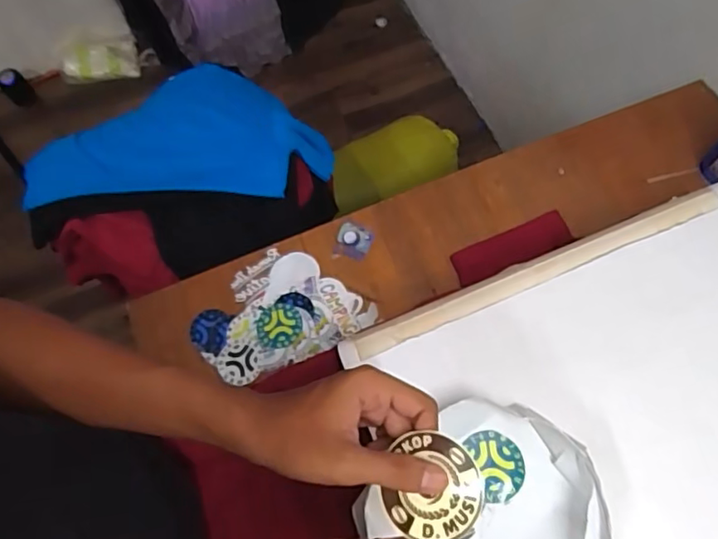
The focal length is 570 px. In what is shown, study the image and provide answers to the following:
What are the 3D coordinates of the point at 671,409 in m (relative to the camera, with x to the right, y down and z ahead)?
(0.279, 0.124, 0.524)

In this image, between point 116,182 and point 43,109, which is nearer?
point 116,182

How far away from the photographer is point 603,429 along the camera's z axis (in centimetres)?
52.1

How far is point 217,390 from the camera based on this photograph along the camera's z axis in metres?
0.385

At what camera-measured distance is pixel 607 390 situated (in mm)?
534

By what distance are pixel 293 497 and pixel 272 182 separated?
52.3cm

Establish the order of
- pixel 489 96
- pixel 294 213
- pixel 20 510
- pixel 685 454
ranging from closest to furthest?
pixel 20 510 < pixel 685 454 < pixel 294 213 < pixel 489 96

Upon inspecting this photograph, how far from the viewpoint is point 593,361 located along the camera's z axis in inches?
21.41

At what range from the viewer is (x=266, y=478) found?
697 mm

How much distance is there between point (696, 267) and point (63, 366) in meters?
0.564

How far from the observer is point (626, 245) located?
0.579 meters

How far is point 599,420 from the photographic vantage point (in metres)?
0.524

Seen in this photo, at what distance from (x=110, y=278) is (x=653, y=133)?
3.179ft

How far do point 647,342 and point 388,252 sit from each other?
12.99 inches

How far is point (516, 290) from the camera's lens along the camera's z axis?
1.863 feet

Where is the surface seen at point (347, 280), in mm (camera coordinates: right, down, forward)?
(-15, 14, 755)

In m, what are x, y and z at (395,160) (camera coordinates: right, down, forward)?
(0.101, -0.308, 1.603)

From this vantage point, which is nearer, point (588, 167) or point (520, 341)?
point (520, 341)

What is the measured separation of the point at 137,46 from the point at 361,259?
155.3cm

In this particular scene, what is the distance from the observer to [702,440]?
512 mm

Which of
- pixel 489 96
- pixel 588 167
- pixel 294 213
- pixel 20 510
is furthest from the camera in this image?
pixel 489 96

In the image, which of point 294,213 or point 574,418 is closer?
point 574,418

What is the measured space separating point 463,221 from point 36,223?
76.4 cm
